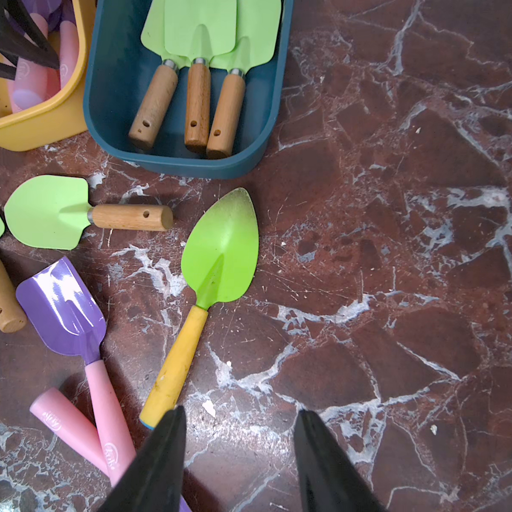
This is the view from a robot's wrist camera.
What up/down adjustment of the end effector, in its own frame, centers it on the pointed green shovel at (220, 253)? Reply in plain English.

The up/down move of the end effector in its own frame that lines it up with the pointed green shovel at (220, 253) is 3.5 cm down.

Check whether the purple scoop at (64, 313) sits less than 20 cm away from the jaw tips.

no

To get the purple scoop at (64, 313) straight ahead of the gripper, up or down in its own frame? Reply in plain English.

For pointing at the purple scoop at (64, 313), the required vertical shift in the tool frame is down.

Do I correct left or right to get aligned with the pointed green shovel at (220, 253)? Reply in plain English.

To grasp the pointed green shovel at (220, 253), the jaws have to slide left.

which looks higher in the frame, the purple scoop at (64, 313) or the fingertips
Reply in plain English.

In the frame, the purple scoop at (64, 313) appears higher than the fingertips.

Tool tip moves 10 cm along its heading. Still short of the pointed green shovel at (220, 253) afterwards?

yes

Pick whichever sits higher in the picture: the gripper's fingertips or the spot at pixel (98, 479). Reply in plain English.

In the picture, the gripper's fingertips appear higher than the spot at pixel (98, 479).

